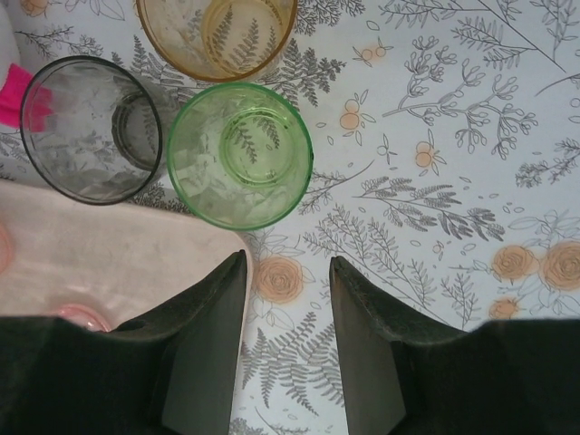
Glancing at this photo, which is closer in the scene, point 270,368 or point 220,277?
point 220,277

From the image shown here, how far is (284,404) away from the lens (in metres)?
0.304

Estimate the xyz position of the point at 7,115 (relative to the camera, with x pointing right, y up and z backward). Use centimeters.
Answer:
(-17.7, 6.3, -22.0)

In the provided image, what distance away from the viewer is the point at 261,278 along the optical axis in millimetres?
275

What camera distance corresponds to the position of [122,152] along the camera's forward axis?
0.252 meters

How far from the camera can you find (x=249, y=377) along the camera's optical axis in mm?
299

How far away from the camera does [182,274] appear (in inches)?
10.83

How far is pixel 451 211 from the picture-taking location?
0.837 ft

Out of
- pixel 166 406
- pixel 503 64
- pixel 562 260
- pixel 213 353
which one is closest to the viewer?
pixel 166 406

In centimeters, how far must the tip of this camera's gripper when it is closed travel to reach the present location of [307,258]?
12.2

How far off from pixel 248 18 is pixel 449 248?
21.2cm

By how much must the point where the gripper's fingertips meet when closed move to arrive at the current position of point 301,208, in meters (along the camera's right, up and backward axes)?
(0.009, 0.024, -0.111)

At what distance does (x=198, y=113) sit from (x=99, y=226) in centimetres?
14.7

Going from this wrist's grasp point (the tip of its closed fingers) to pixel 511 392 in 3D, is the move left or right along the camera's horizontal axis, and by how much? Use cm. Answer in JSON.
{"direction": "right", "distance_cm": 2.2}

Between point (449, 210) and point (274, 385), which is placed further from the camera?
point (274, 385)

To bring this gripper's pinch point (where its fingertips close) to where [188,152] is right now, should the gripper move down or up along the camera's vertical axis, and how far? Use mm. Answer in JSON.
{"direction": "up", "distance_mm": 54}

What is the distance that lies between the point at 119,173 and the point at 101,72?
8.6 centimetres

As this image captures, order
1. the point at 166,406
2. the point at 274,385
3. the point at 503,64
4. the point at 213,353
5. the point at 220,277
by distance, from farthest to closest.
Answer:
1. the point at 274,385
2. the point at 503,64
3. the point at 220,277
4. the point at 213,353
5. the point at 166,406

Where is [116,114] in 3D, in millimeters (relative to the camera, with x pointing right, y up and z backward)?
(-122, 70, -246)

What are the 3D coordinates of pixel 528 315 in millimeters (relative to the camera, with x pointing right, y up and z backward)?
(182, -77, -271)

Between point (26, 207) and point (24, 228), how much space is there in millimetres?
18

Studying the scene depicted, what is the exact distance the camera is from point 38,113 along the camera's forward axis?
0.599 ft

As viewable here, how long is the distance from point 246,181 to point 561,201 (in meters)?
0.224

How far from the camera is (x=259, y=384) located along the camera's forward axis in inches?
11.83

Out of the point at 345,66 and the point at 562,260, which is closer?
the point at 345,66

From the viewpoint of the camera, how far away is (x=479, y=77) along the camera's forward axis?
23.2 cm
